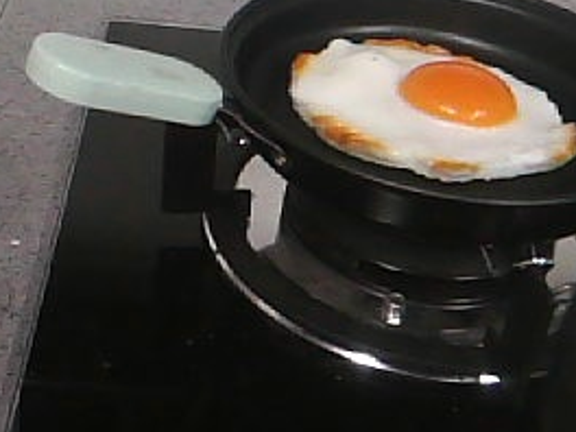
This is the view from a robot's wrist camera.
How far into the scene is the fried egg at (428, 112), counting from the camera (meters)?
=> 0.394 meters
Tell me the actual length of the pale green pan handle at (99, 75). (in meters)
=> 0.063 meters
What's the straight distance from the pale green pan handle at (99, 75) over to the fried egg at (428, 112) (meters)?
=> 0.139 meters
